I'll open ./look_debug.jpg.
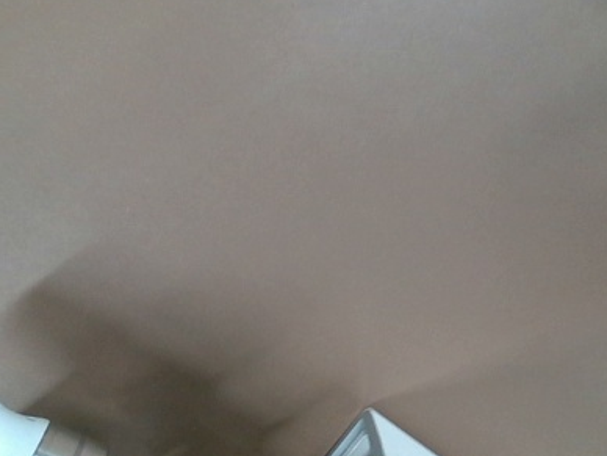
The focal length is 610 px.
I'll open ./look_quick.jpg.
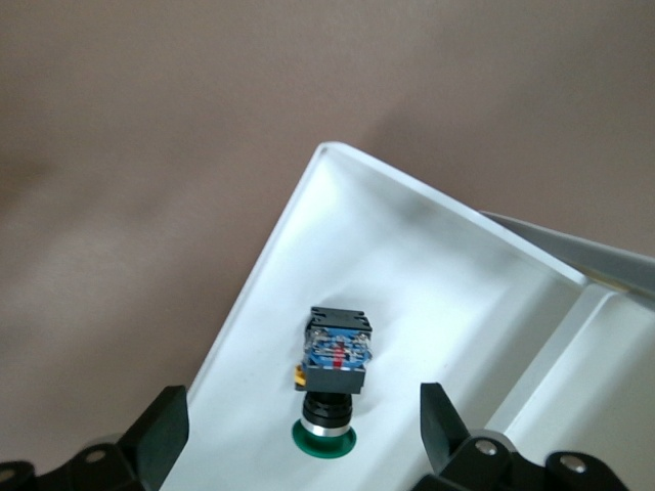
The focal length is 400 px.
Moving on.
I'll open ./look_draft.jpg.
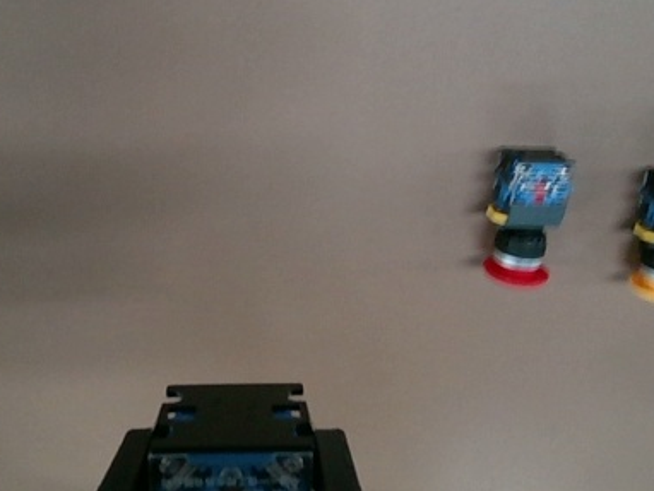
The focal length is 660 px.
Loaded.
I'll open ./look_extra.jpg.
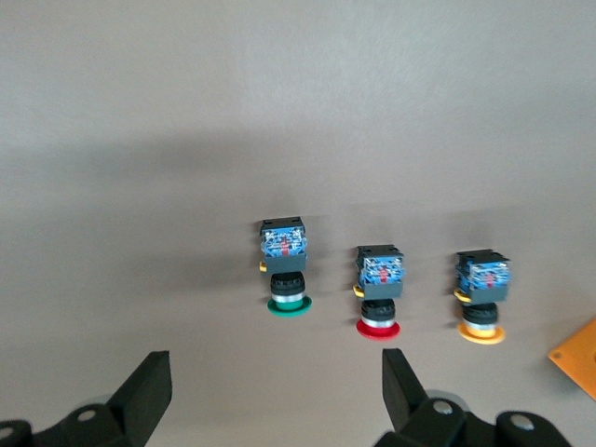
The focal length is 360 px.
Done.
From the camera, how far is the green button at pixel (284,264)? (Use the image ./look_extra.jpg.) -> 28.3 centimeters
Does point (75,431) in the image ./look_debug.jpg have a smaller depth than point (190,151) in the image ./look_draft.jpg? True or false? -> False
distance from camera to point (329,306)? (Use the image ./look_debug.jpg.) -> 52.8 centimeters
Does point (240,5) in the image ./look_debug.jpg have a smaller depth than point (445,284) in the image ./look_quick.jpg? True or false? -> False
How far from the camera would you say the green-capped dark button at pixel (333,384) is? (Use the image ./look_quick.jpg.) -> 21.9 centimeters
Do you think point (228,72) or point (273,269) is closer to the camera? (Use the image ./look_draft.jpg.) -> Point (228,72)
